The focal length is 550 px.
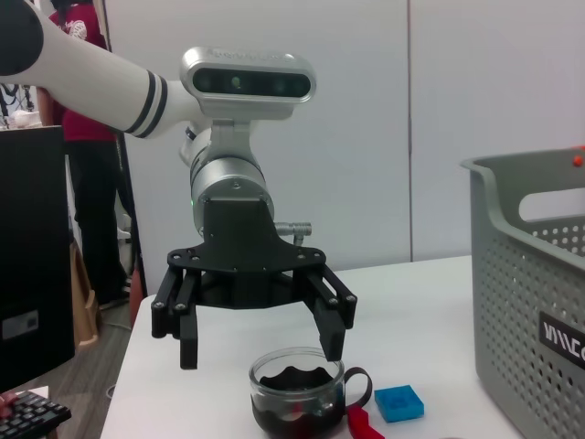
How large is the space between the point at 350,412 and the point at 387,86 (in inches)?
19.51

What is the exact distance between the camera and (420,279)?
768mm

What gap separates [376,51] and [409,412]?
1.676 feet

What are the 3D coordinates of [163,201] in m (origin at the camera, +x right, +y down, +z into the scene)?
(-0.199, -0.029, 0.818)

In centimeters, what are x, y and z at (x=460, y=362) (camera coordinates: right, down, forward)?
(15.8, 13.8, 54.2)

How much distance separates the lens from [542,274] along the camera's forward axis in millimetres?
361

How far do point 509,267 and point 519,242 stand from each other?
29 millimetres

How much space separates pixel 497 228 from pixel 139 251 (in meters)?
0.585

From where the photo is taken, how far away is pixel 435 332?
0.609 metres

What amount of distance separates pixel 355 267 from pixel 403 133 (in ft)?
0.711

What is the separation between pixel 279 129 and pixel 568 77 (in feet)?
1.376

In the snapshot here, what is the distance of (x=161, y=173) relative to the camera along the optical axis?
80.7 cm

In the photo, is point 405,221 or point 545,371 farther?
point 405,221

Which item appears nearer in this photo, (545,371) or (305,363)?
(545,371)

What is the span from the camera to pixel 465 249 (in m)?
0.861

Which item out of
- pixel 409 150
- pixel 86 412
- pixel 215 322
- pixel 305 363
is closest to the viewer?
pixel 305 363

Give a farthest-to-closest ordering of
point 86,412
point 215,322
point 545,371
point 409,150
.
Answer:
point 86,412 → point 409,150 → point 215,322 → point 545,371

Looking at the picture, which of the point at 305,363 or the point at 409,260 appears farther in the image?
the point at 409,260

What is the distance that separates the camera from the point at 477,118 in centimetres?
81.1

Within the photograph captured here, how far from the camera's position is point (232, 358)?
58.3cm

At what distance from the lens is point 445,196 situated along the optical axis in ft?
2.754

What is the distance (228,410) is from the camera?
0.488 meters

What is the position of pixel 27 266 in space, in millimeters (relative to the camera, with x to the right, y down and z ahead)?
(-342, 58, 709)
